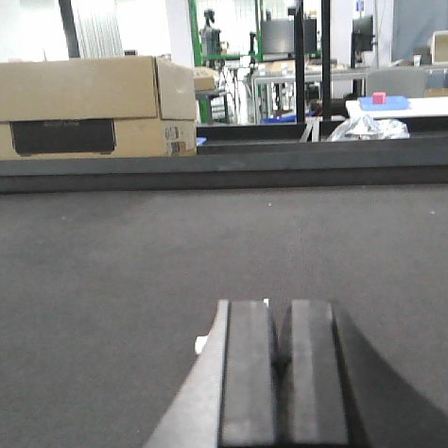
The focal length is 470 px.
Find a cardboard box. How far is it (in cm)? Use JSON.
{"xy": [115, 107], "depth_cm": 102.8}
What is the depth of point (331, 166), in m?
0.986
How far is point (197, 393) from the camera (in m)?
0.084
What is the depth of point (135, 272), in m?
0.682
